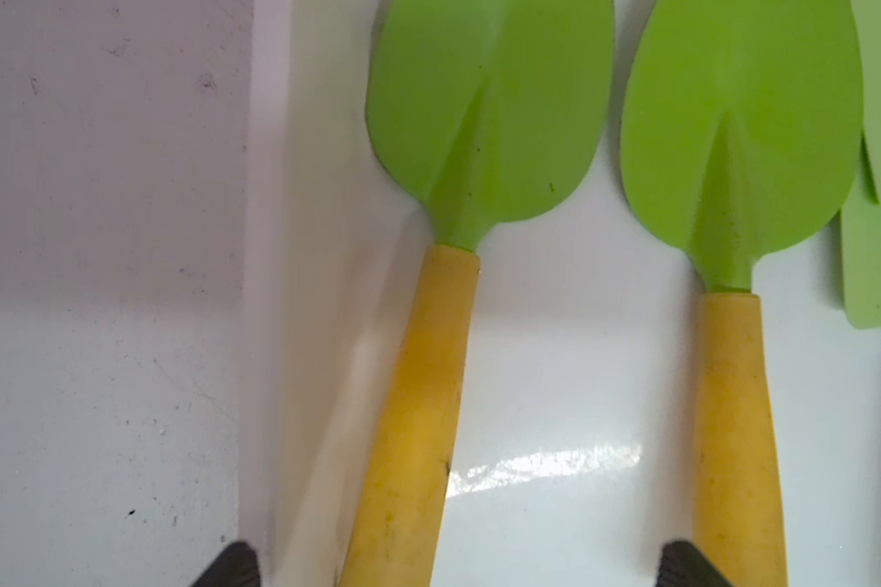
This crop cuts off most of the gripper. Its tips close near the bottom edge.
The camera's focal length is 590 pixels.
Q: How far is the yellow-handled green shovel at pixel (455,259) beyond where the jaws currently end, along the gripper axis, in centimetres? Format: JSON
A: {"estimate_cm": 8.4}
